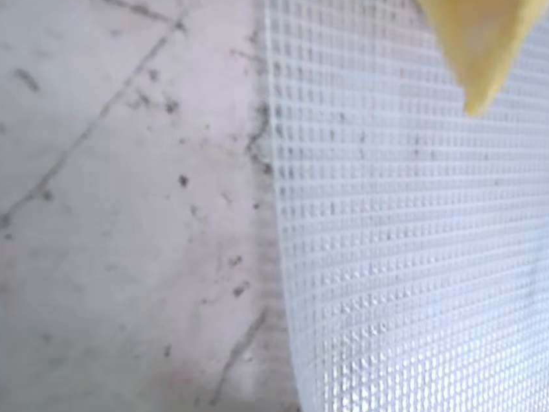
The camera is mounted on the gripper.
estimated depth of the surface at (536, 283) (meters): 0.122
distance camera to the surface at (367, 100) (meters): 0.086
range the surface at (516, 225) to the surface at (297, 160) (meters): 0.073
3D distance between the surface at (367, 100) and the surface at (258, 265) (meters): 0.037
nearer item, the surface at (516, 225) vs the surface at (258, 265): surface at (258, 265)
